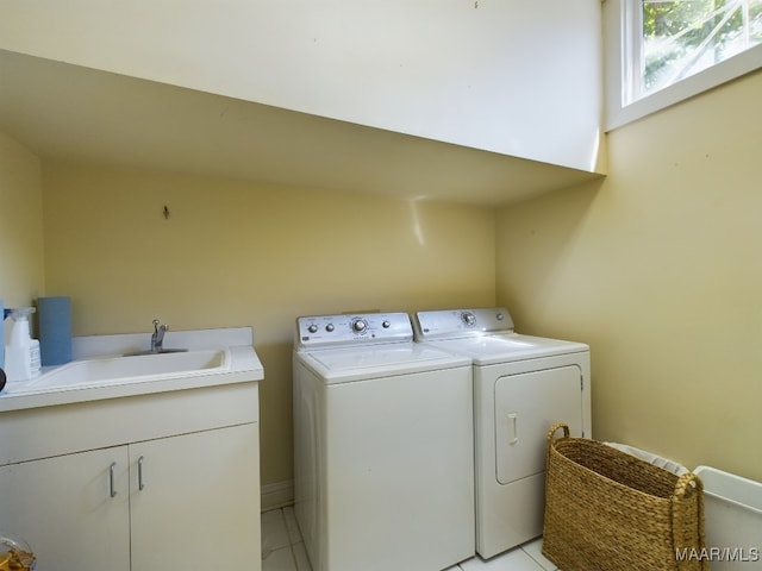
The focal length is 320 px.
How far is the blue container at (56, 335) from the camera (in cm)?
133.1
